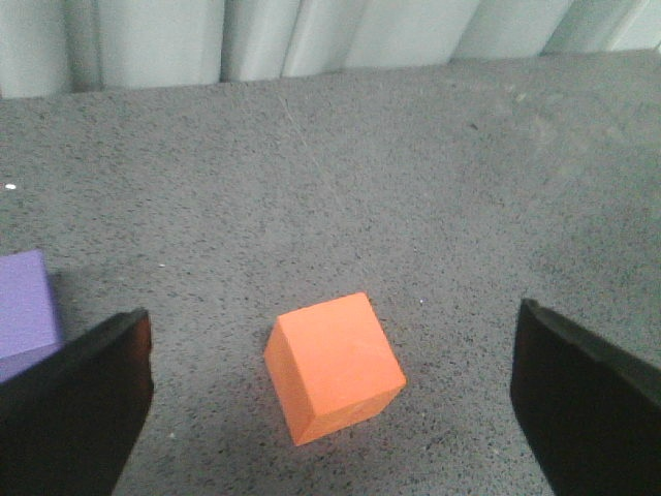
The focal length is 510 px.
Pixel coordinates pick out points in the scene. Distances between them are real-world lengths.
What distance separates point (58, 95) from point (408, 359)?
0.369 meters

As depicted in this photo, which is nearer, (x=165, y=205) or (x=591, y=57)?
(x=165, y=205)

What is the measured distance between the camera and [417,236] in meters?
0.447

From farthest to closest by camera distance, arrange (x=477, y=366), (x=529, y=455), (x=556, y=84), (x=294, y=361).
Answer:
(x=556, y=84)
(x=477, y=366)
(x=529, y=455)
(x=294, y=361)

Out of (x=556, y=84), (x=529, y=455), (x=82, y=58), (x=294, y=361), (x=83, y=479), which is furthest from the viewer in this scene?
(x=556, y=84)

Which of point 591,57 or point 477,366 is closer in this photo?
point 477,366

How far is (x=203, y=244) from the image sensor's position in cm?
38.7

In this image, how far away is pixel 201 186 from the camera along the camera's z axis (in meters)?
0.421

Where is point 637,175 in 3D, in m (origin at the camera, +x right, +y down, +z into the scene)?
(0.354, -0.058, 0.590)

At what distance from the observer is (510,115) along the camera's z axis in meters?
0.605

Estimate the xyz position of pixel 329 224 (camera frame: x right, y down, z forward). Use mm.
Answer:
(-1, 0, 431)

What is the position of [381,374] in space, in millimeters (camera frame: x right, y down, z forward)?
(29, 85, 290)

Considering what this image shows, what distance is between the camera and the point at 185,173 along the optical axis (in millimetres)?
426

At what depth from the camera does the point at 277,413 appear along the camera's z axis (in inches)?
12.61

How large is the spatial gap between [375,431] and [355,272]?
123 mm

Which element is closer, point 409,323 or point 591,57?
point 409,323

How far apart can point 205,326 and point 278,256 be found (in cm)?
8.0

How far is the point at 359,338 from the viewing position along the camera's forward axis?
11.84 inches

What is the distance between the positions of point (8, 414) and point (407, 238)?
39.6cm

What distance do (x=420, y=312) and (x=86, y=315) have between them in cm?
23.9

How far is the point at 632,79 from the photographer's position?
29.19 inches

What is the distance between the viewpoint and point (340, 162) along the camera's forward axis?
48.2 centimetres

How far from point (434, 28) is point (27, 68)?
1.373ft
